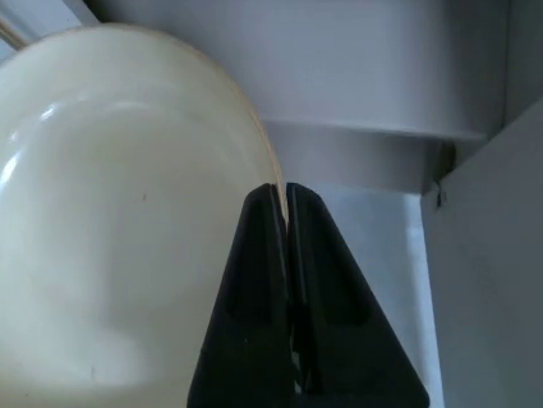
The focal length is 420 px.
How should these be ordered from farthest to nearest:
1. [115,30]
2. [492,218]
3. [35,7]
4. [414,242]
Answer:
[414,242]
[492,218]
[35,7]
[115,30]

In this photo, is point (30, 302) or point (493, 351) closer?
point (30, 302)

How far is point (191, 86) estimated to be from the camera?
0.137 m

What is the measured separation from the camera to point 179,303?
0.485ft

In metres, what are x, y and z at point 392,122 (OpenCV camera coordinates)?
(0.132, -0.089, 0.464)

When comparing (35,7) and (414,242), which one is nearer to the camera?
(35,7)

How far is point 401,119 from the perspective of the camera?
463 mm

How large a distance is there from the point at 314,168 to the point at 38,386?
2.077 ft

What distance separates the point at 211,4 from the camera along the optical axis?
0.511 m

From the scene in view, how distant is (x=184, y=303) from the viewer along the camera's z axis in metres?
0.147

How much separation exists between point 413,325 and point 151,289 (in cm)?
73.5

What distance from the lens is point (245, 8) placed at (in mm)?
506

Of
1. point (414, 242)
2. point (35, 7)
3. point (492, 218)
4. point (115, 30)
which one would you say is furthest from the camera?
point (414, 242)

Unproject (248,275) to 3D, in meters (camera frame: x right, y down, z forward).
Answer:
(-0.005, 0.015, 0.090)

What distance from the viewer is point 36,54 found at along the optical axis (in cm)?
13.9

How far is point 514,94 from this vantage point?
0.421m

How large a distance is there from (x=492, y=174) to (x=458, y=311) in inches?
8.28

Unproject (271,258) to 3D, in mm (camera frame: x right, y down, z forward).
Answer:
(0, 12, 93)

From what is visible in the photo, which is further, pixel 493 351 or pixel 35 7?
pixel 493 351

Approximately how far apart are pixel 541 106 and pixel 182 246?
0.326 m

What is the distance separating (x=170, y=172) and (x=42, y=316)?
2.89 inches

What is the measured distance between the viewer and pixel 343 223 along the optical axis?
2.755ft
